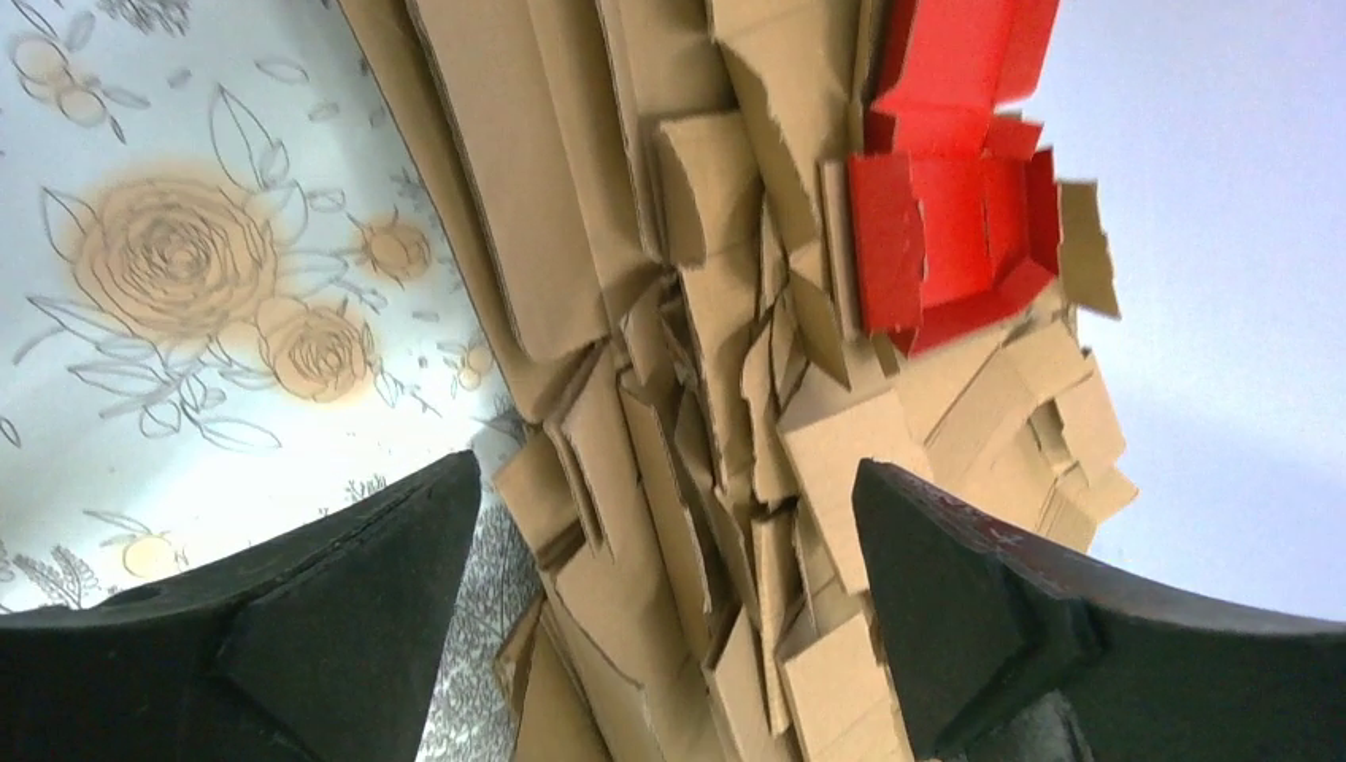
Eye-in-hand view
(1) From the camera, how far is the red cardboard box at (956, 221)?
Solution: Approximately 37 centimeters
